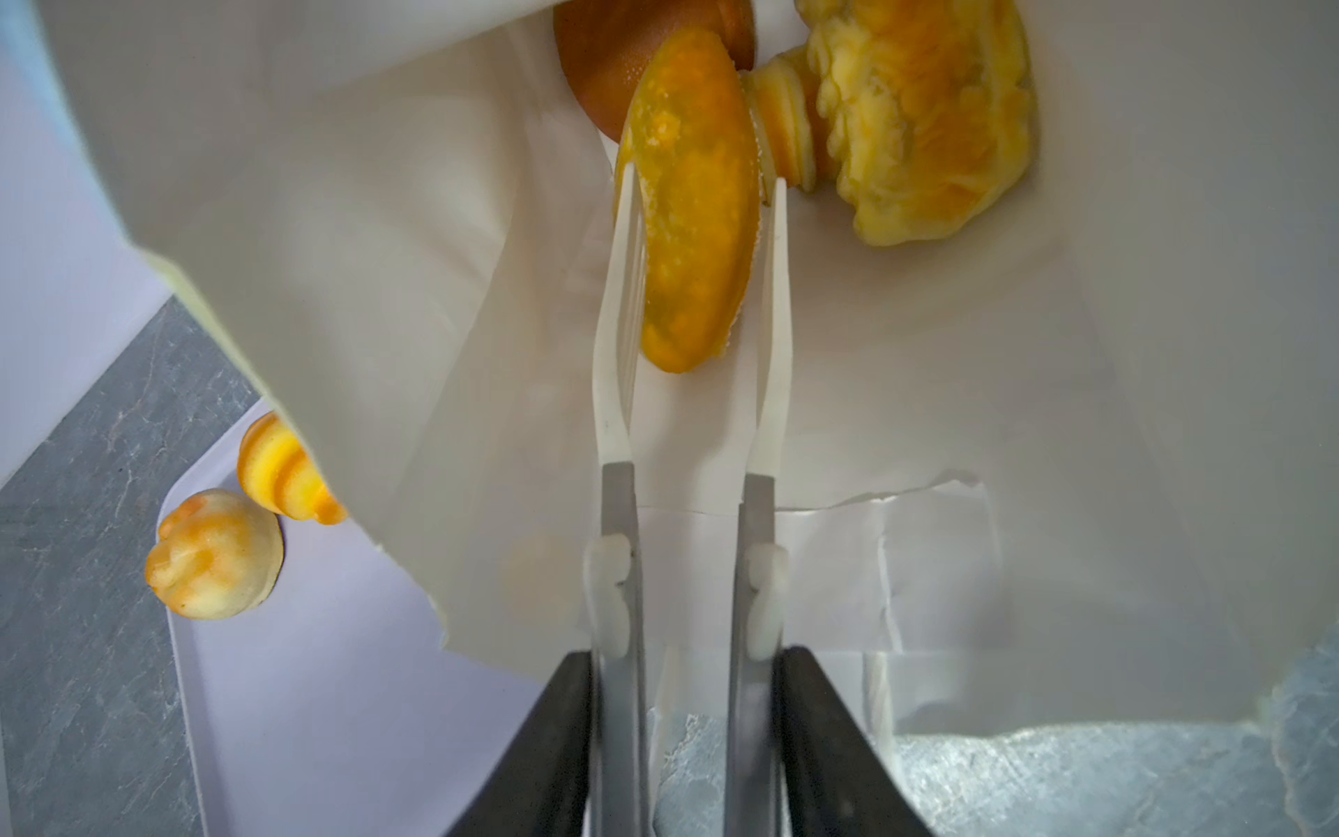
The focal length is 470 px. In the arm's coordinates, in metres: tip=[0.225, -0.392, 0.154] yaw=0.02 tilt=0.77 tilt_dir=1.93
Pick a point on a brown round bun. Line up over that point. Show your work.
Brown round bun: pixel (216, 559)
Spot straight below the gripper: (674, 684)
Offset right in the image ≈ -0.336 m
Offset up in the image ≈ 0.017 m
Image right, in the arm's axes = (cos(yaw), sin(yaw)) = (cos(0.02), sin(0.02)) = (1.000, 0.020)
Image up, in the arm's axes = (-sin(yaw), cos(yaw)) = (-0.020, 1.000)
Move = offset right × image right + offset up × image up = -0.336 × (1.000, 0.020) + 0.017 × (-0.020, 1.000) = (-0.336, 0.010) m
Goal = tip + move = (0.225, -0.392) + (-0.336, 0.010) = (-0.111, -0.382) m
Length of the move = √((-0.336)² + 0.010²) = 0.336 m
Lined up to begin with (within 0.02 m)? 0.336 ≥ 0.02, so no
